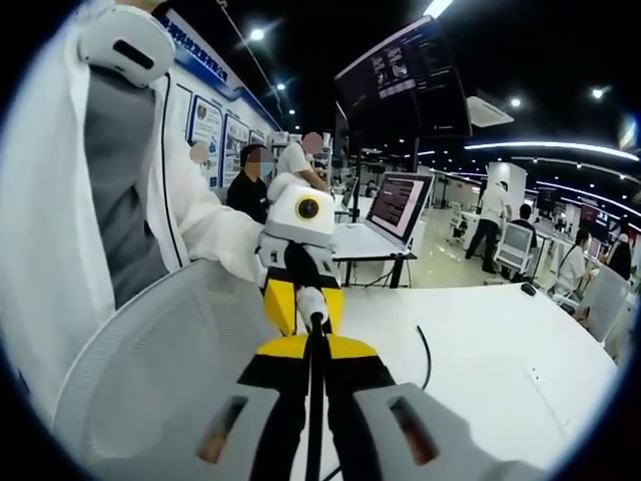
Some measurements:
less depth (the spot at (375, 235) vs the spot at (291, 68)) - The spot at (375, 235).
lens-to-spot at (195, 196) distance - 1 foot.
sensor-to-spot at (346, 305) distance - 2 feet.
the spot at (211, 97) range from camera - 6 feet.
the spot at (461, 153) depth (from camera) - 14 feet.
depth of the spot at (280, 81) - 10 feet.
